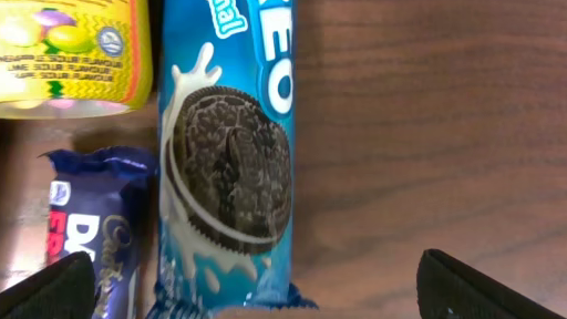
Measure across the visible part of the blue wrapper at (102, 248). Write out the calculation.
Physical size ≈ 2.8 cm
Edges: (48, 248), (137, 248)
Apparent size = 137 − 48 = 89 px
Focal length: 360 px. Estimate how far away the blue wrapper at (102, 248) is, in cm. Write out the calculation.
Depth = focal length × physical size / apparent size = 360 × 2.8 / 89 = 11.3 cm
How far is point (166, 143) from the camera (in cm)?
10.8
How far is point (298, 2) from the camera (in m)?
0.14
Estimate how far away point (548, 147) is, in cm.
15.6
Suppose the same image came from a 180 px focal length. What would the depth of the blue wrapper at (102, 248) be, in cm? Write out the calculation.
Depth = focal length × physical size / apparent size = 180 × 2.8 / 89 = 5.7 cm
